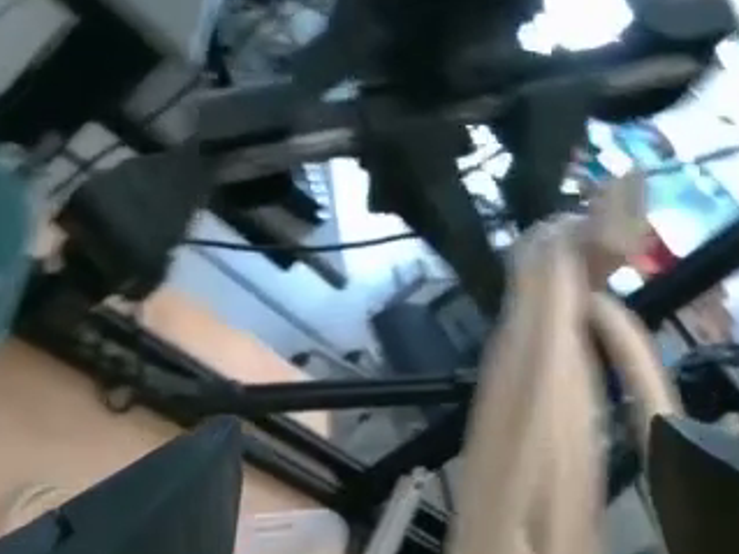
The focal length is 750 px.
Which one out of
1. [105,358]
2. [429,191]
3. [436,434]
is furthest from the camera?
[436,434]

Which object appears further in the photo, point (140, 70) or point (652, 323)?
point (140, 70)

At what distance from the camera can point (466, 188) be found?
0.238 metres

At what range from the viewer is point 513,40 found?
0.799 ft

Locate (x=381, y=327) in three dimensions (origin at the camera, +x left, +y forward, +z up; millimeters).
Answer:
(-40, 2564, -176)

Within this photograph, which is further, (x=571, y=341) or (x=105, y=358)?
(x=105, y=358)

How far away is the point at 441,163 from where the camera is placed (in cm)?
23.3

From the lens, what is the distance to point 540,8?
0.789 feet

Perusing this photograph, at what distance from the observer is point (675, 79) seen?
0.261m

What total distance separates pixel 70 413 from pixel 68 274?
4.15 inches

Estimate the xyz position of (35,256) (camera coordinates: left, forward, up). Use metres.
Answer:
(0.261, 0.586, 0.016)

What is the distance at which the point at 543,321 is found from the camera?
16.3 cm

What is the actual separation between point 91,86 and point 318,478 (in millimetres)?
470

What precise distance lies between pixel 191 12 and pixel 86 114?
16.6 centimetres

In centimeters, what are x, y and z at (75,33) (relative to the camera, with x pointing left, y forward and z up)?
(29.5, 76.0, 24.3)

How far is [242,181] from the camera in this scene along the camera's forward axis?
267mm

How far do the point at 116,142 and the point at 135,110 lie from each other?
1.74 inches

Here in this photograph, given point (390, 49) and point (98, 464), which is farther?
point (98, 464)

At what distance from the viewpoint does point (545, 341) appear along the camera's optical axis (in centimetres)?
16.1

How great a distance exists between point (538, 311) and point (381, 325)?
240.5 centimetres

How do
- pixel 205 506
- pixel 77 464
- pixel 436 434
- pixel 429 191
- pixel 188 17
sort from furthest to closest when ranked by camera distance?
1. pixel 188 17
2. pixel 436 434
3. pixel 77 464
4. pixel 429 191
5. pixel 205 506

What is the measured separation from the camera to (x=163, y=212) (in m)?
0.552
